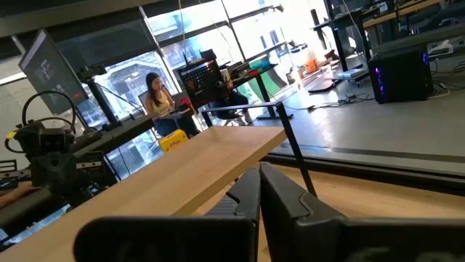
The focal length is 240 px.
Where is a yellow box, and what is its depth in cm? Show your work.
Position in the image: (175, 139)
Opposite edges: (161, 148), (184, 133)
Apparent size = sqrt((184 - 161)^2 + (148 - 133)^2) = 27 px
Actual size ≈ 7.5 cm
Distance from the camera = focal length * actual size / apparent size = 240 * 7.5 / 27 = 66.7 cm
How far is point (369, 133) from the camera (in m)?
1.785
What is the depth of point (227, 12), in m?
3.385
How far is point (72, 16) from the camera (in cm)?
277.8
